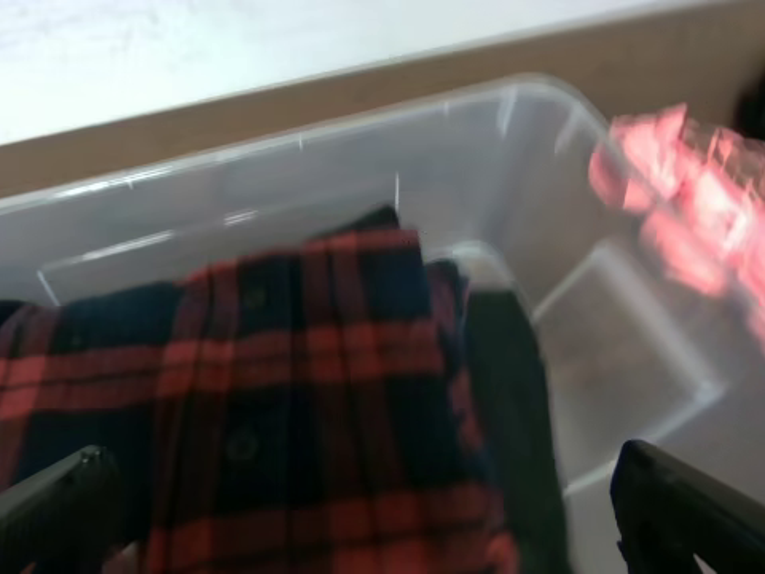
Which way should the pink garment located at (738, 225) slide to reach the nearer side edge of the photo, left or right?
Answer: right
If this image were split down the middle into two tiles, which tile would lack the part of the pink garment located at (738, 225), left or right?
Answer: left
